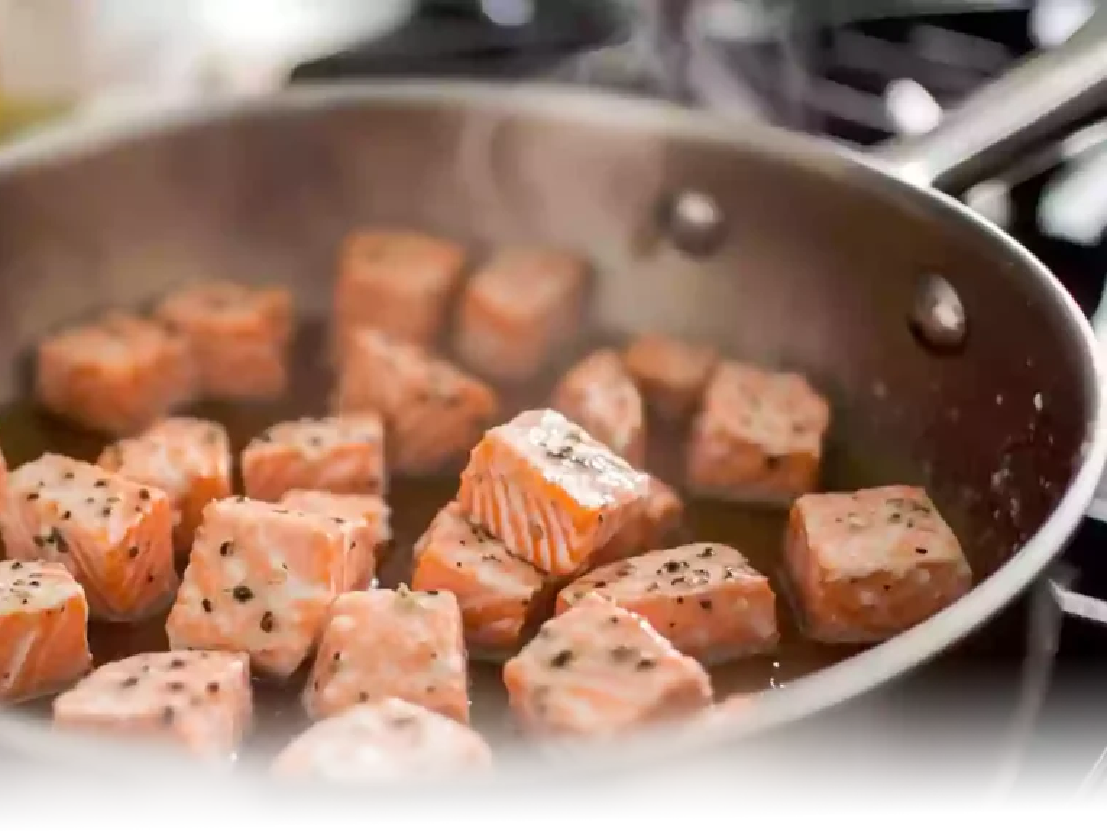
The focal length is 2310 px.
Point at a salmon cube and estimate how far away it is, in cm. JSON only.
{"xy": [689, 598], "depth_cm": 40.8}
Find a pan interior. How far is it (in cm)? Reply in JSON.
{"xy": [431, 177], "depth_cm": 51.4}
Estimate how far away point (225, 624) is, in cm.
40.8
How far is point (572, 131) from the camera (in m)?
0.49
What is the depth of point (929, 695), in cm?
33.4
